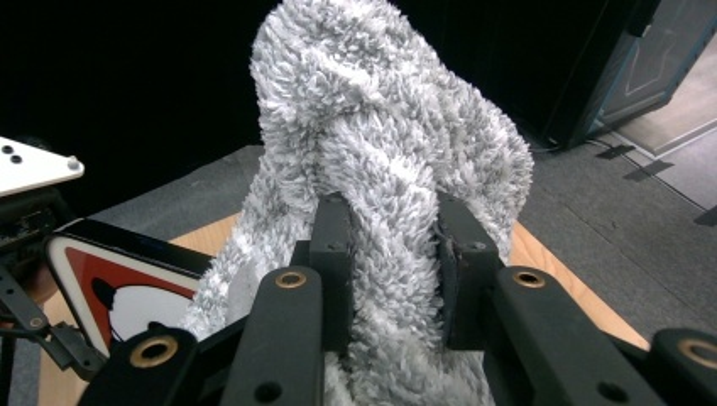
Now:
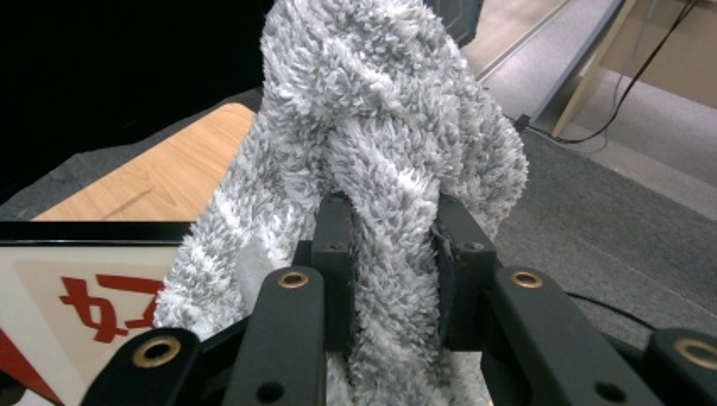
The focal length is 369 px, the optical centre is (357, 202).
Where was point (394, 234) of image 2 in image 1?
moved
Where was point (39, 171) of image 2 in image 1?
[218, 153]
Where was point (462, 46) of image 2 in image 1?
[647, 111]
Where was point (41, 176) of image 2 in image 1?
[218, 158]
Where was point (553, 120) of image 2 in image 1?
out of view
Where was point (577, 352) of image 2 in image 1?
on the gripper
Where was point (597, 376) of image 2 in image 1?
on the gripper
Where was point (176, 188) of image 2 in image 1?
hidden
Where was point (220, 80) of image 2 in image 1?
hidden
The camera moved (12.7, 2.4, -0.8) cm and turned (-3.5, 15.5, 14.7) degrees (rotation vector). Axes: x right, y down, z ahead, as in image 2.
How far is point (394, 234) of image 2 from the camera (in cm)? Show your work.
Same point in image 1: it moved, so can't triangulate
Estimated depth ≈ 8.6 cm
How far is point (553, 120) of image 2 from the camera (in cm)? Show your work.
Same point in image 1: out of view, so can't triangulate
Estimated depth ≈ 153.0 cm
